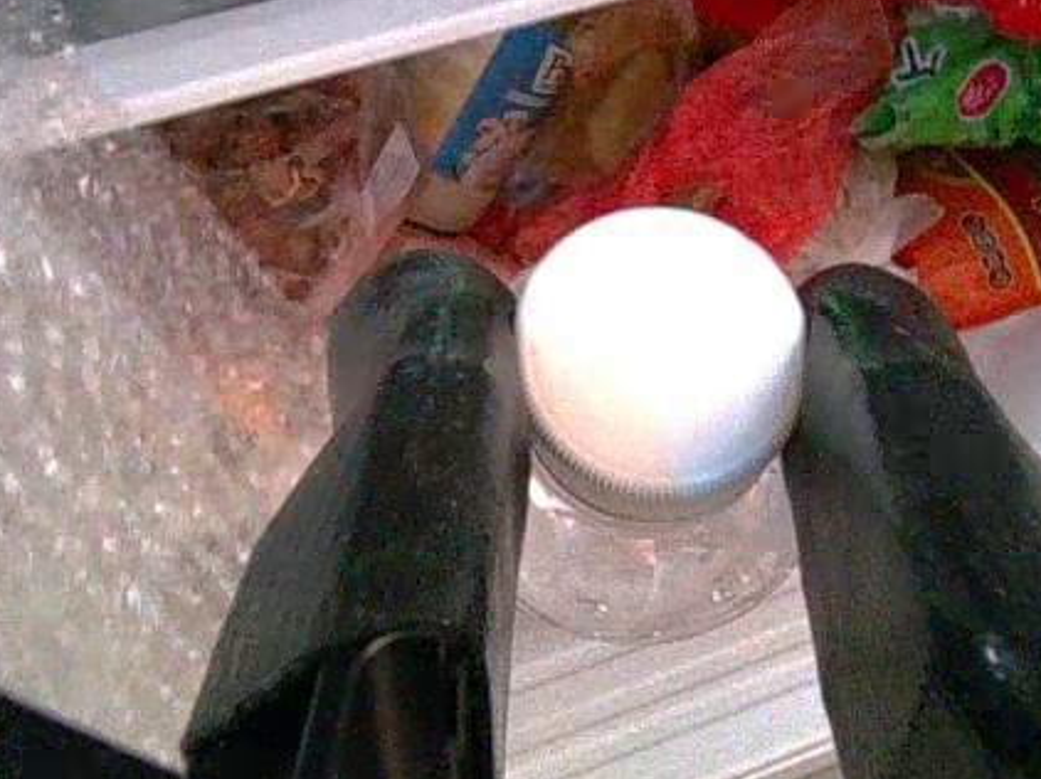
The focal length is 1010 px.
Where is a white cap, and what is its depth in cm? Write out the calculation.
Pixel: (659, 326)
Edge pixels: (648, 210), (679, 517)
Apparent span = √((679 − 648)² + (517 − 210)²) = 309 px
True span ≈ 2.7 cm
Distance = focal length × true span / apparent span = 1010 × 2.7 / 309 = 8.8 cm
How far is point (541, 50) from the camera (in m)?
0.44
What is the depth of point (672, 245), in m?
0.09
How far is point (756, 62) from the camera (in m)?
0.42
